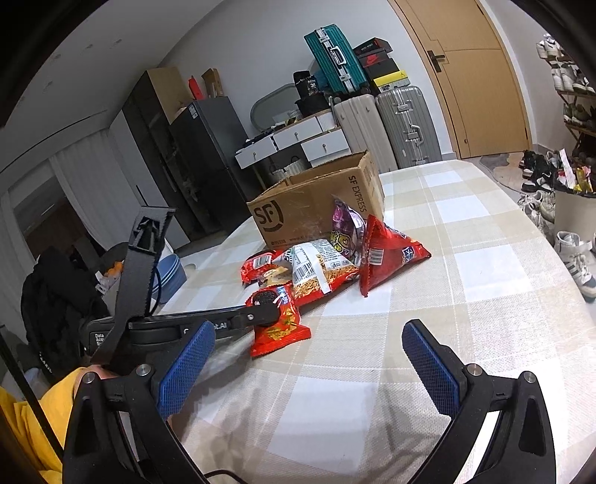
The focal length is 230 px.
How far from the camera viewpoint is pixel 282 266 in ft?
1.180

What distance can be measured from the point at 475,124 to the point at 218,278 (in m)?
2.464

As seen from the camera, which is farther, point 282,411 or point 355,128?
point 355,128

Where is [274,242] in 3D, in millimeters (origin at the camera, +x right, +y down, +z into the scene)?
(-62, -27, 413)

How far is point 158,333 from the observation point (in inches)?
5.67

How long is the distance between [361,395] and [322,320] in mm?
104

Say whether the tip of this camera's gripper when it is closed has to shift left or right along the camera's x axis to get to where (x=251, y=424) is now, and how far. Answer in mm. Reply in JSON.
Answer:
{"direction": "left", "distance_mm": 53}

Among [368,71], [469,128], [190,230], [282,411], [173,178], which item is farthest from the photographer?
[190,230]

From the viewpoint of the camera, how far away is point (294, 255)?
284 mm

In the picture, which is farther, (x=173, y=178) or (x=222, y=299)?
(x=173, y=178)

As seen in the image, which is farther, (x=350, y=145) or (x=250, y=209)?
(x=350, y=145)

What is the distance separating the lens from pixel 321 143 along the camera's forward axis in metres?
1.679

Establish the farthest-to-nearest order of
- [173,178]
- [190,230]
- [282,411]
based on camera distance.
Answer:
1. [190,230]
2. [173,178]
3. [282,411]

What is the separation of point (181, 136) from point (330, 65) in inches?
66.11

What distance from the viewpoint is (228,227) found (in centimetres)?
255.8

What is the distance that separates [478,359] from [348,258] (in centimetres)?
19.3

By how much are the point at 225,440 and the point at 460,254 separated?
0.327 metres

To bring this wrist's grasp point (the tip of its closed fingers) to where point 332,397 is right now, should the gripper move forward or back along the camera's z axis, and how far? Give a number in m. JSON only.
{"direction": "forward", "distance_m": 0.036}

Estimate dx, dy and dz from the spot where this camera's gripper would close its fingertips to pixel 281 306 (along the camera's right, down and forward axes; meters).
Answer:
(-0.032, 0.019, 0.122)

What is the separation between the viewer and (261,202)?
0.374 meters

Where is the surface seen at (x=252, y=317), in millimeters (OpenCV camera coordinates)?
(-55, 59, 215)

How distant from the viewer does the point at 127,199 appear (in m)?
2.733

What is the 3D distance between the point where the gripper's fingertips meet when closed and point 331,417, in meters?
0.095

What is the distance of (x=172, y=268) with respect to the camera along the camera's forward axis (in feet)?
2.087

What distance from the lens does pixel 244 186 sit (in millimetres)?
2187

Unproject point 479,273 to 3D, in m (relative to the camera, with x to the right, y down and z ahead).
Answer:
(0.186, 0.018, 0.198)

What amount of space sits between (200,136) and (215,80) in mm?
800
